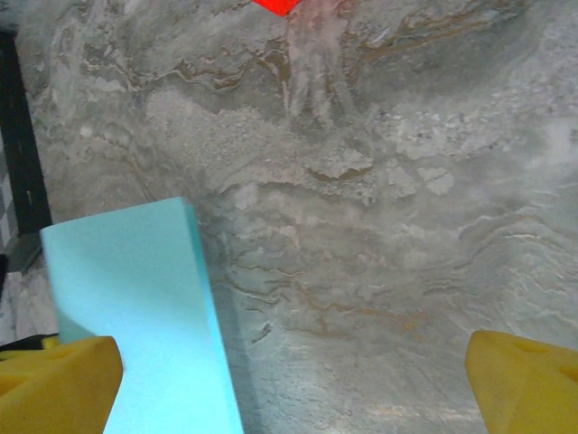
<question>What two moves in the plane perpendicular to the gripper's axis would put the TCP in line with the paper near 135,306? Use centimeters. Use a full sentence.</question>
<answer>The in-plane displacement from the gripper axis to the paper near 135,306 amounts to 9 centimeters to the left and 7 centimeters down.</answer>
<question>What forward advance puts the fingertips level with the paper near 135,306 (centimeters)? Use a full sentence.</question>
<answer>Projected onto the approach axis, the distance from the fingertips to the paper near 135,306 comes to 10 centimeters.</answer>
